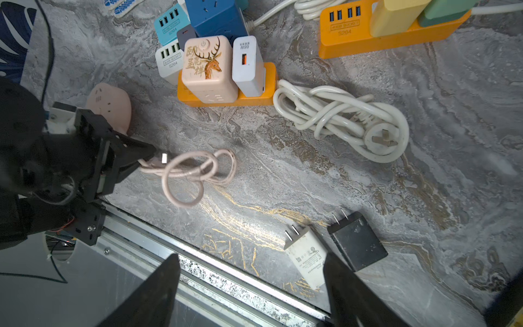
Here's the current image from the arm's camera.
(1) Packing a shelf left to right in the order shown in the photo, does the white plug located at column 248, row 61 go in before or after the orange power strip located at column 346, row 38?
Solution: before
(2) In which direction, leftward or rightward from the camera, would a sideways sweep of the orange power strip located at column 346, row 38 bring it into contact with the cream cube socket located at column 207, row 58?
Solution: leftward
